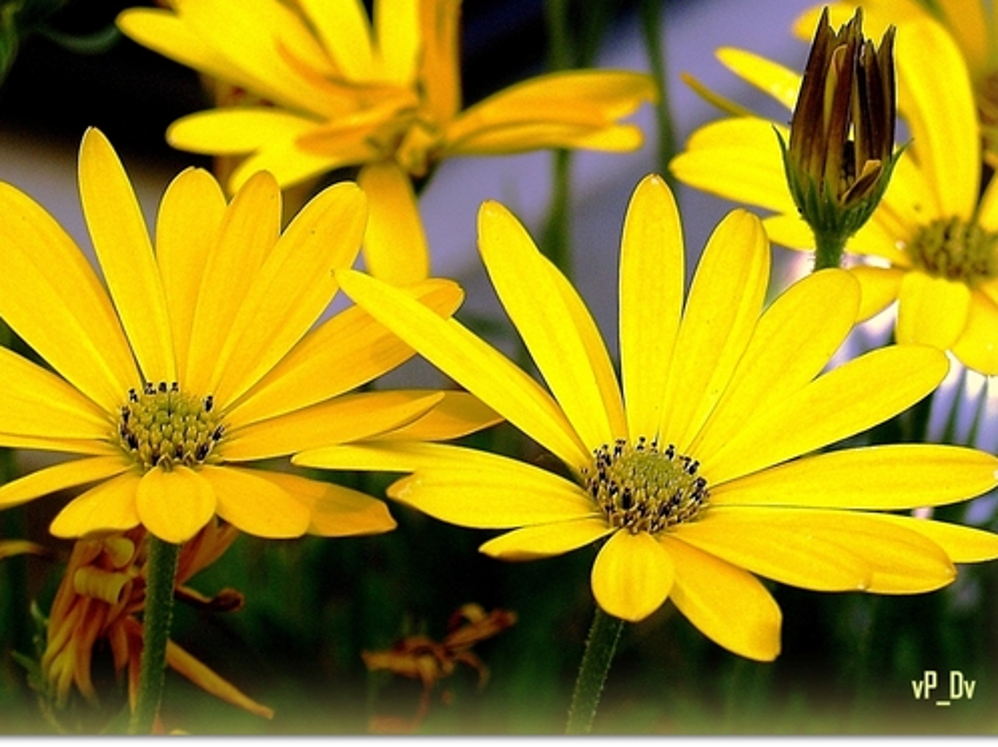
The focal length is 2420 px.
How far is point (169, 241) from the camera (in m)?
0.23
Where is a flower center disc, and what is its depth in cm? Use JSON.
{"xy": [646, 485], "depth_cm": 21.8}
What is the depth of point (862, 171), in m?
0.22
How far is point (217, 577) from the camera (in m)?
0.24
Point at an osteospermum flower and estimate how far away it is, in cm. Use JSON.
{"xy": [690, 429], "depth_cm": 22.5}
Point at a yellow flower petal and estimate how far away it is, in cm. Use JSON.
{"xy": [868, 479], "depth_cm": 22.0}
